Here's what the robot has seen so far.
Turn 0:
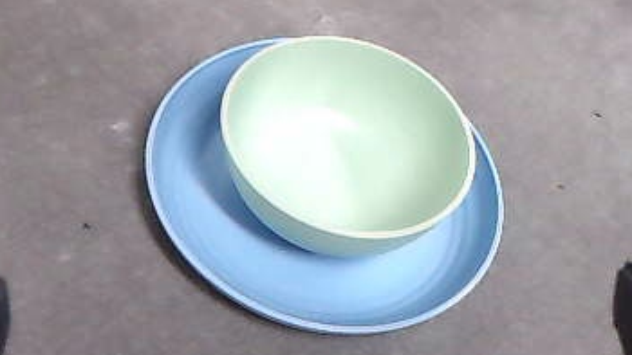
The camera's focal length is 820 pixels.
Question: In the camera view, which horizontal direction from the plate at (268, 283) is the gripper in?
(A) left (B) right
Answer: B

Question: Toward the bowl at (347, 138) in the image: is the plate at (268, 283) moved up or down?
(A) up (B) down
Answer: A

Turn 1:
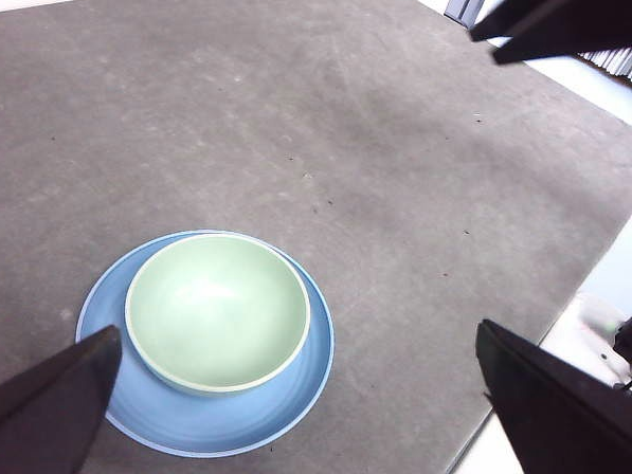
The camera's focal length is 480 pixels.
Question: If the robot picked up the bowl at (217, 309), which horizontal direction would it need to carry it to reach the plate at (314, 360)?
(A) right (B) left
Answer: A

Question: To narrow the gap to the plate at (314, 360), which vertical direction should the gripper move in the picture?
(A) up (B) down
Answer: B

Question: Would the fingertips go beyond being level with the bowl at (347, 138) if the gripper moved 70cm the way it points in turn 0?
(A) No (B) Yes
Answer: B

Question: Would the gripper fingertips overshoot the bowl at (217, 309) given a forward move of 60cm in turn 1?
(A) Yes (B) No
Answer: A

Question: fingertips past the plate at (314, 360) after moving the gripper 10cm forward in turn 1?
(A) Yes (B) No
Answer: B

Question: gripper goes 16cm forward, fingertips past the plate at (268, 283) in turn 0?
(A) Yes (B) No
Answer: B

